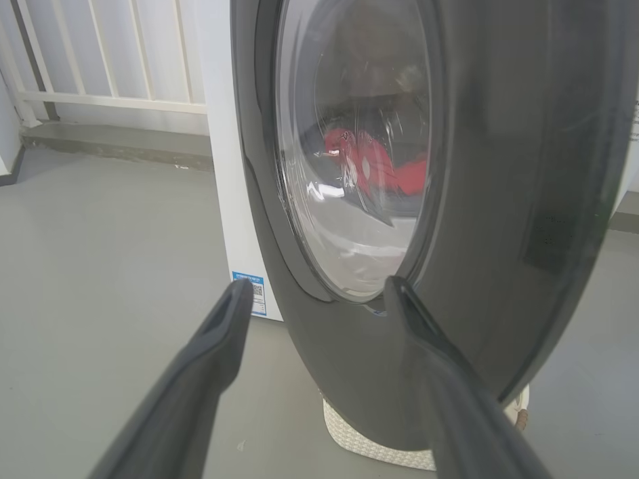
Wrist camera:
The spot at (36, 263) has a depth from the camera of eighty-eight centimetres.
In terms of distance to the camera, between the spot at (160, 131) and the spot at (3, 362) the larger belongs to the spot at (160, 131).
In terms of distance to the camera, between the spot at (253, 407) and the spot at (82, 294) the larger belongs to the spot at (82, 294).
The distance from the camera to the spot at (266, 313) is sixty-nine centimetres.
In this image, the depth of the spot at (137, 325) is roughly seventy-one centimetres.
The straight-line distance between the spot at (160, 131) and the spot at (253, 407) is one hundred twenty-nine centimetres.
